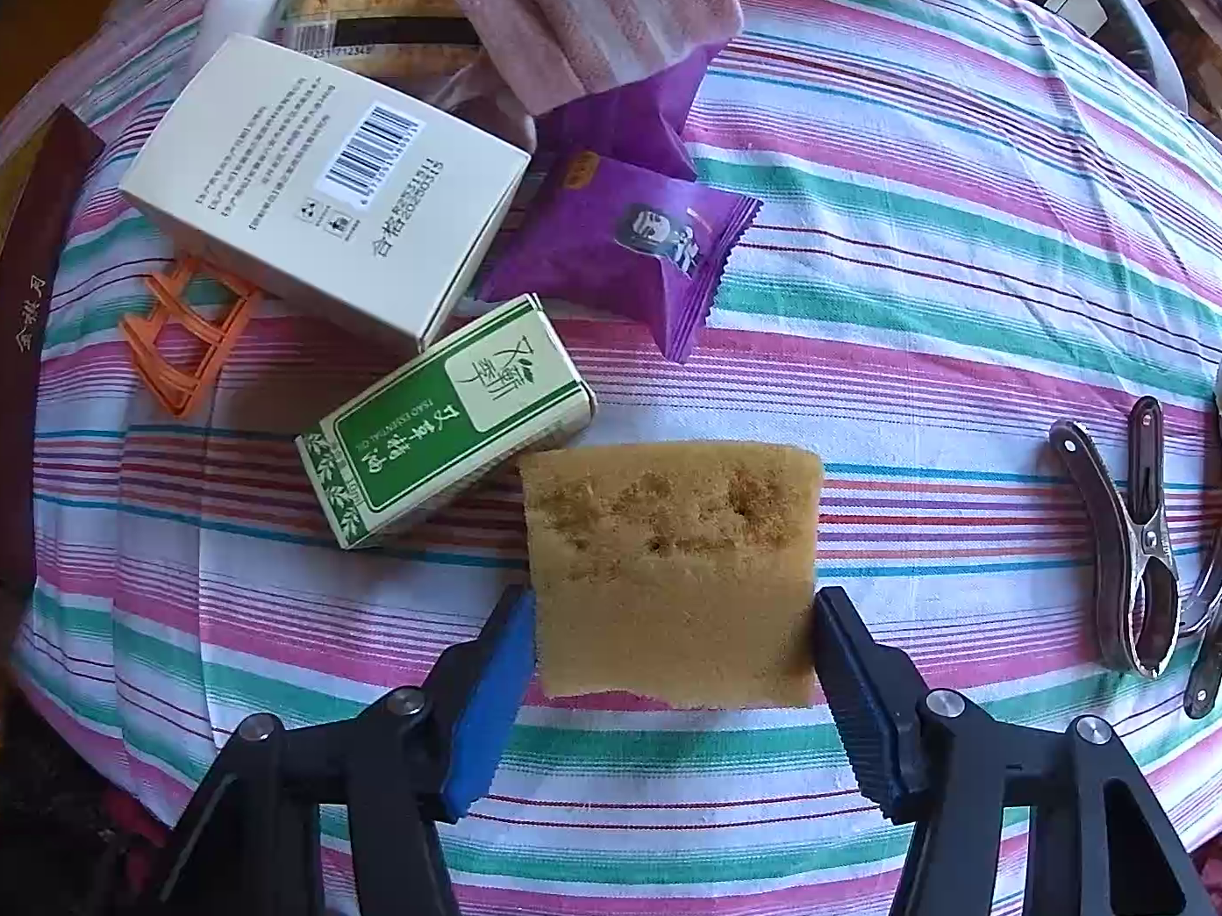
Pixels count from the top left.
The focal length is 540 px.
Does the tan sponge at <676, 567> measure less than 0.046m from side to side? Return a boolean. Answer: false
Which one is farther, camera-wise: the striped tablecloth at <939, 233> or the green box at <448, 417>? Answer: the striped tablecloth
